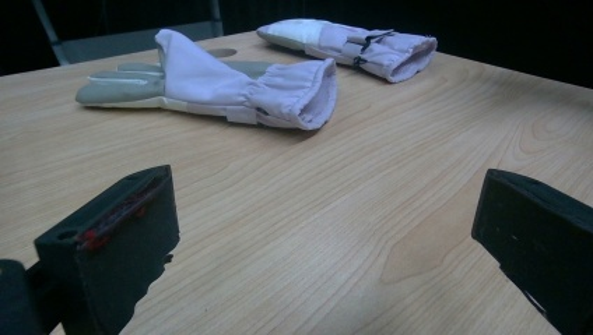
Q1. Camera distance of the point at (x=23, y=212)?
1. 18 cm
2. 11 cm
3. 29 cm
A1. 1

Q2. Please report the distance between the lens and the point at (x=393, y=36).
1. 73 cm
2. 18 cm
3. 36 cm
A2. 3

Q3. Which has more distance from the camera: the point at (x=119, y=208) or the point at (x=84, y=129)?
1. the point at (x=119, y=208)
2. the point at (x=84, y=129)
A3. 2

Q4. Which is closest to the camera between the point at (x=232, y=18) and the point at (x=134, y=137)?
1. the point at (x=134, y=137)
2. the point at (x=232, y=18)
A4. 1

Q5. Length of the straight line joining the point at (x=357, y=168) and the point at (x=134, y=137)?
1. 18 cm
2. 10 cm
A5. 1

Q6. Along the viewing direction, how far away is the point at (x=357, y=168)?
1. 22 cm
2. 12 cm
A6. 1

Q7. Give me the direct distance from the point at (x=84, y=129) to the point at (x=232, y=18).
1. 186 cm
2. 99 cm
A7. 2

